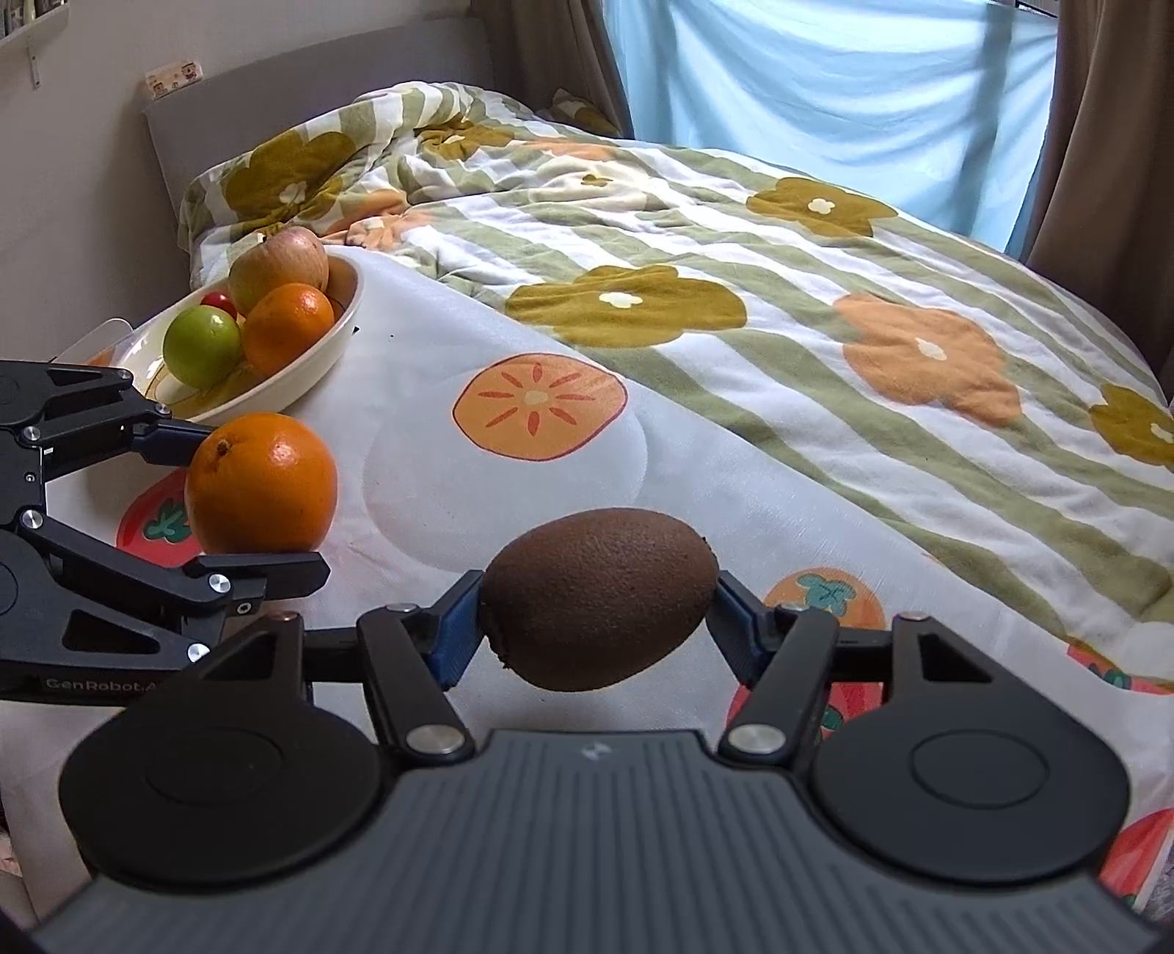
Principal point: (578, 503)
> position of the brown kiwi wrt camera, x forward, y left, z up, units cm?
11.8, -0.2, -3.2
